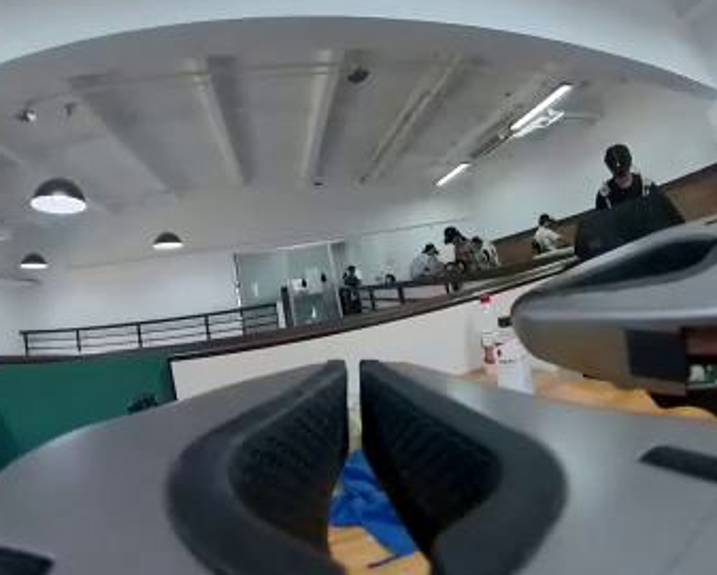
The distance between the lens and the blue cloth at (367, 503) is 1.4 ft.
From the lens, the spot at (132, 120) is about 9.0 ft away.
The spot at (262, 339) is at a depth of 2.7 ft.
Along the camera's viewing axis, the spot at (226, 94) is 9.1 ft out.
